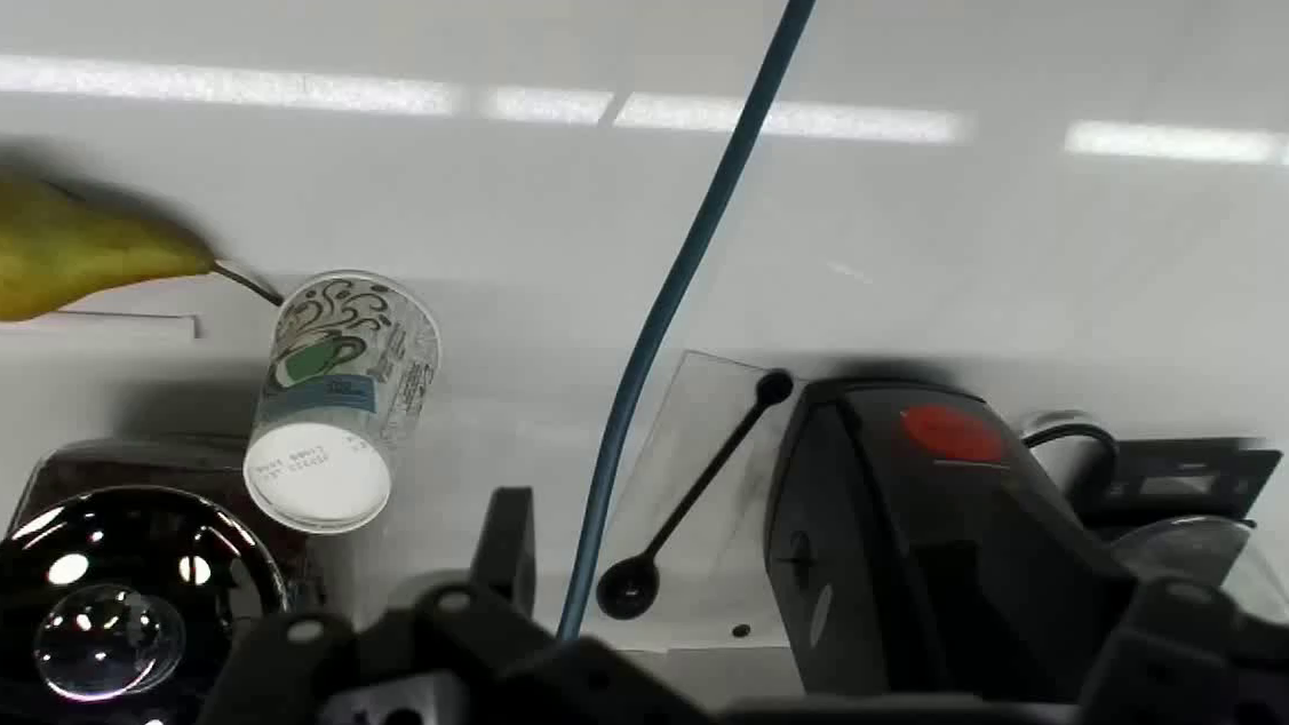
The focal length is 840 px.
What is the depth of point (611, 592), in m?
0.559
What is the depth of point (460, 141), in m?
0.389
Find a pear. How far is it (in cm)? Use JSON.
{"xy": [38, 245], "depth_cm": 35.2}
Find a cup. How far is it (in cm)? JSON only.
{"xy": [347, 366], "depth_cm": 36.8}
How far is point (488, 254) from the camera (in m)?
0.422
